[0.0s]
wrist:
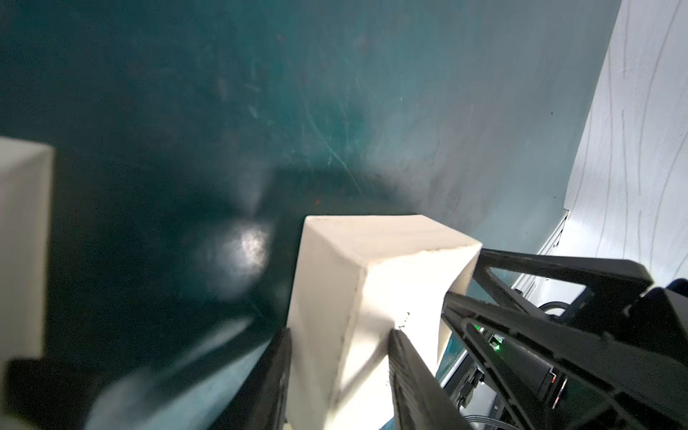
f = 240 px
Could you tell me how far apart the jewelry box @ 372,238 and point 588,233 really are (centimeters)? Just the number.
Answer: 56.3
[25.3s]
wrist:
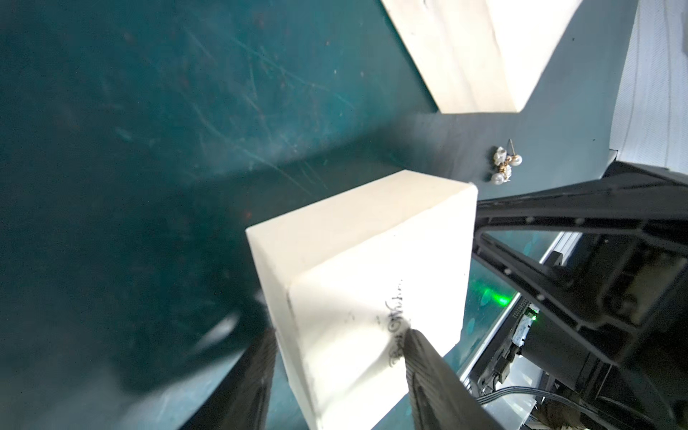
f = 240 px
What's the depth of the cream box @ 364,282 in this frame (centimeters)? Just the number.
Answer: 7.4
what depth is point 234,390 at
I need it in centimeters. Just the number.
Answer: 6.5
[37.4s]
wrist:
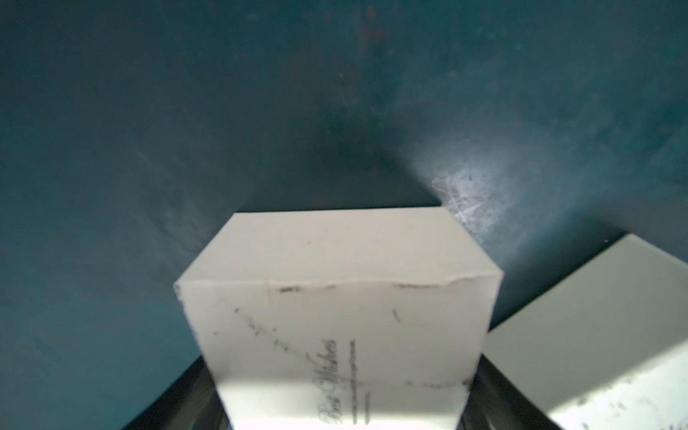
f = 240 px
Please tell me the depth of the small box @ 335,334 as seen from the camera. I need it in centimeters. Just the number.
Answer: 6.2
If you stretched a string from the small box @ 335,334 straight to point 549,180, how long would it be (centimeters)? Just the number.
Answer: 8.3
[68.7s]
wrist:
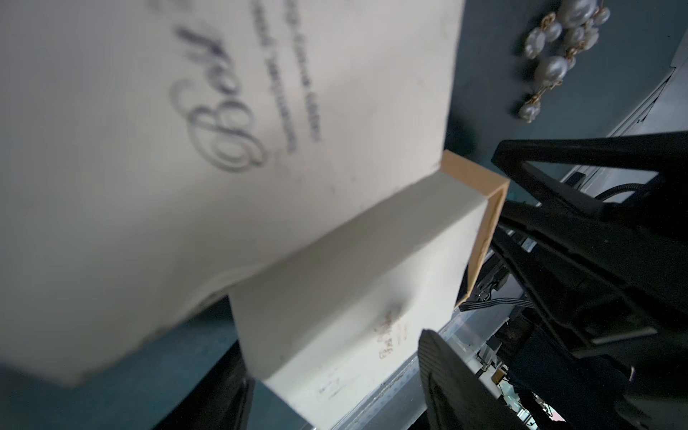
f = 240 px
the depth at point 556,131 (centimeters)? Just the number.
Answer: 17.7
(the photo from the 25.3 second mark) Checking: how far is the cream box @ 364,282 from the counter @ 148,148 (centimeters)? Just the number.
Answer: 6.8
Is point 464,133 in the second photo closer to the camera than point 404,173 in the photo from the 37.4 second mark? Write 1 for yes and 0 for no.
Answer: 0
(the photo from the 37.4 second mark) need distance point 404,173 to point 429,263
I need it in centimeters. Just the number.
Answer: 3.1
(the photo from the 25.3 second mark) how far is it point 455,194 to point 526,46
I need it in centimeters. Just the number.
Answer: 4.8
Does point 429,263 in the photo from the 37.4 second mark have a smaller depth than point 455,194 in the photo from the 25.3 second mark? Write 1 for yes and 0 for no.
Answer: 1
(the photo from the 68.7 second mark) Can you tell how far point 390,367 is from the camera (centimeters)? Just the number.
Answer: 11.9
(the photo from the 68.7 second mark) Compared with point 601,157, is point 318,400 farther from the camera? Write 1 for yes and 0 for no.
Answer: 0
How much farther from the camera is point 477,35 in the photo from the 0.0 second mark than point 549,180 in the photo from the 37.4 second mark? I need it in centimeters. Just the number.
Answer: 3.9
